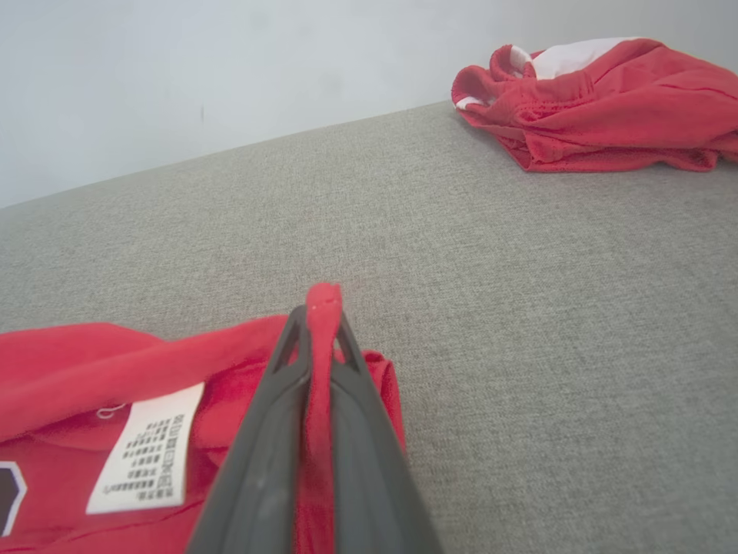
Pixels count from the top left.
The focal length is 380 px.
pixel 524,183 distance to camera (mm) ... 230
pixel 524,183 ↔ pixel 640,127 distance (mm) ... 59
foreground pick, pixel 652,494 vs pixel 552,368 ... pixel 652,494
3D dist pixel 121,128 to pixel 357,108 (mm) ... 324
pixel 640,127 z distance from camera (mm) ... 211
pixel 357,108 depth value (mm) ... 532
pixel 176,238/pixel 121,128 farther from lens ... pixel 121,128
